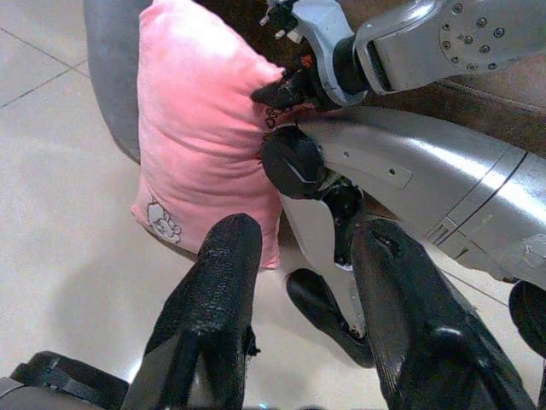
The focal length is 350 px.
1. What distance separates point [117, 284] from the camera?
Roughly 0.576 meters.
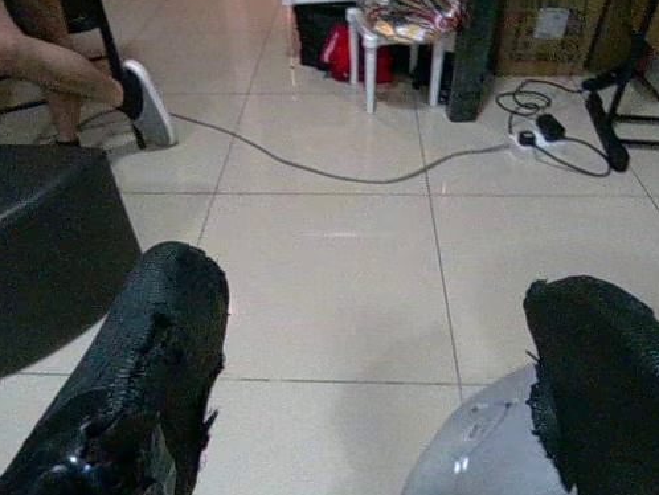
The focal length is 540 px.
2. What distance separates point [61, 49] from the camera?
Roughly 1.175 meters.
